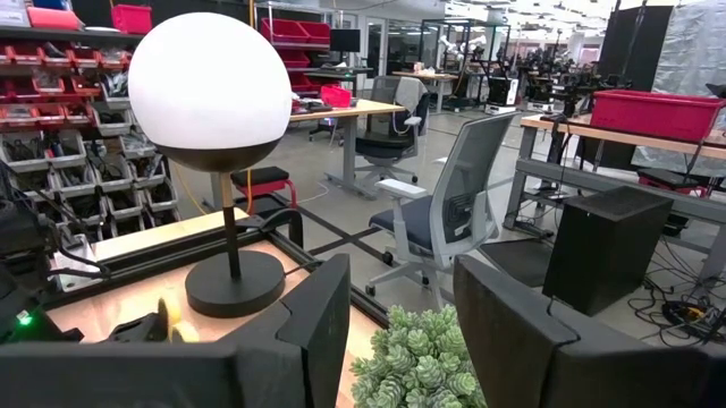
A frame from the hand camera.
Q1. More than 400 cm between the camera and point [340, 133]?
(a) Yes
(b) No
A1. (a) Yes

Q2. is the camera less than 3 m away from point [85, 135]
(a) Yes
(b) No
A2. (a) Yes

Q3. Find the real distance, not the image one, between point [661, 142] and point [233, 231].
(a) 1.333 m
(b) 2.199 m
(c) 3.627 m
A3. (b) 2.199 m

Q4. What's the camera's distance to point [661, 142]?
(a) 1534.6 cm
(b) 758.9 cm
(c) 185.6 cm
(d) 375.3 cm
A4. (c) 185.6 cm

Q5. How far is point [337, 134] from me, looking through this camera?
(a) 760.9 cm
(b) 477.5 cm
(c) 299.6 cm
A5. (b) 477.5 cm

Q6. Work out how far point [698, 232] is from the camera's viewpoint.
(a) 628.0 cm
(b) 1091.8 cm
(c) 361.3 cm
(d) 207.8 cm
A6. (d) 207.8 cm

